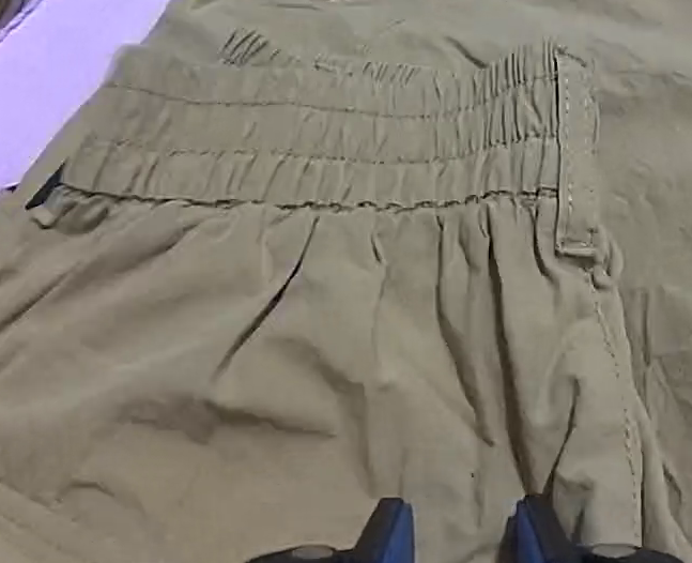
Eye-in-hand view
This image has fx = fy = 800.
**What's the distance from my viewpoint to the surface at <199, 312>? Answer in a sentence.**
Seen from the camera, the surface at <199, 312> lies at a depth of 19.7 cm.

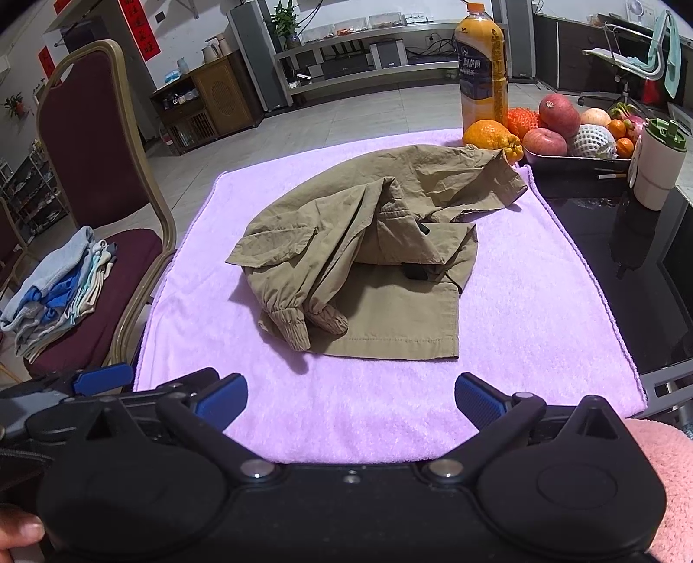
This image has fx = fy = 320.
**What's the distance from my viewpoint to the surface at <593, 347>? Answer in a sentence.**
Seen from the camera, the surface at <593, 347> lies at a depth of 27.5 cm.

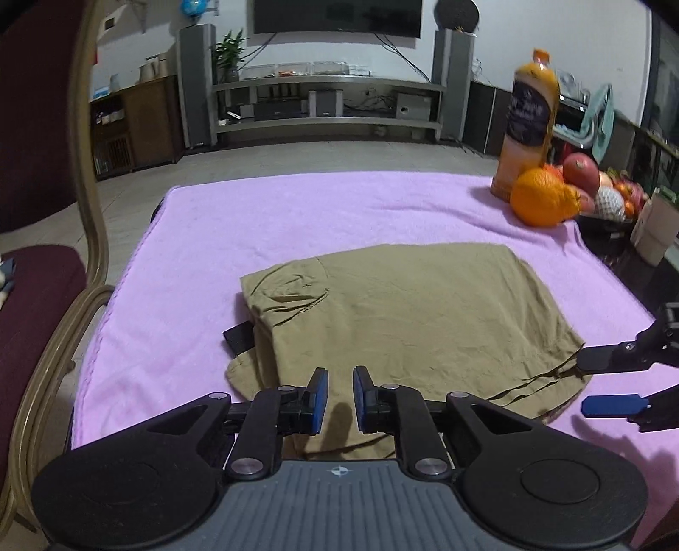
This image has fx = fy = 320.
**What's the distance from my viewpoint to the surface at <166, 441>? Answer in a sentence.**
Seen from the camera, the surface at <166, 441> lies at a depth of 6.4 cm.

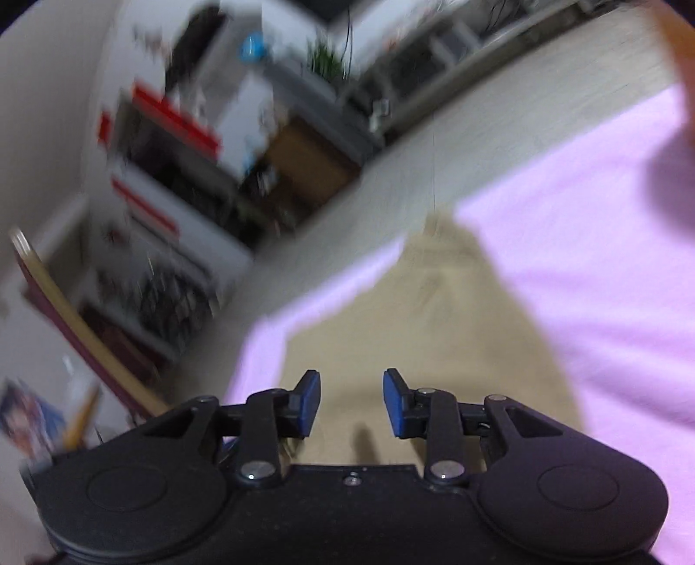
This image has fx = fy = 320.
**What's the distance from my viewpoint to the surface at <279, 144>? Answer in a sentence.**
Seen from the camera, the surface at <279, 144> lies at a depth of 177.9 cm.

